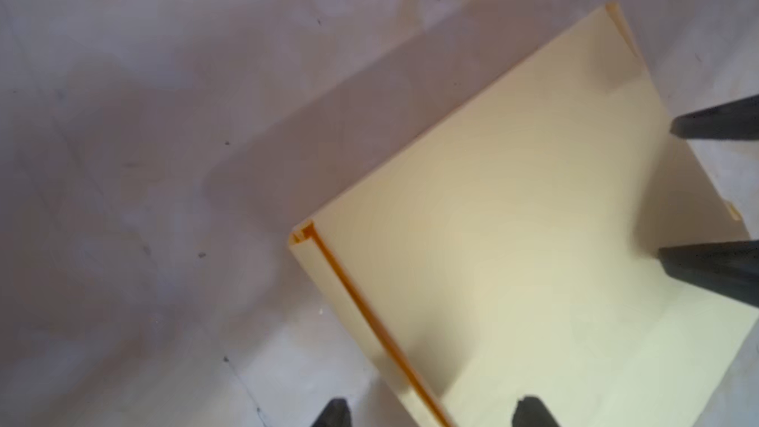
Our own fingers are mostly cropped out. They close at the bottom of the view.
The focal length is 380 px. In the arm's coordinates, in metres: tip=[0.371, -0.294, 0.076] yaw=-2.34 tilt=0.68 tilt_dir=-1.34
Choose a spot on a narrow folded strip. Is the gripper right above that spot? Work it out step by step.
Narrow folded strip: pixel (360, 323)
Going straight down, the gripper lands at: (408, 394)
Offset right in the picture ~ -0.013 m
Offset up in the picture ~ 0.019 m
Picture right, in the arm's axes = (cos(yaw), sin(yaw)) = (cos(-2.34), sin(-2.34)) = (-0.696, -0.718)
Picture up, in the arm's axes = (-sin(yaw), cos(yaw)) = (0.718, -0.696)
Move = offset right * picture right + offset up * picture up = -0.013 * (-0.696, -0.718) + 0.019 * (0.718, -0.696) = (0.023, -0.004) m
Goal = tip + move = (0.371, -0.294) + (0.023, -0.004) = (0.394, -0.298) m
Distance to move = sqrt(0.023**2 + (-0.004)**2) = 0.023 m
Lined up (within 0.02 m)? 0.023 >= 0.02, so no
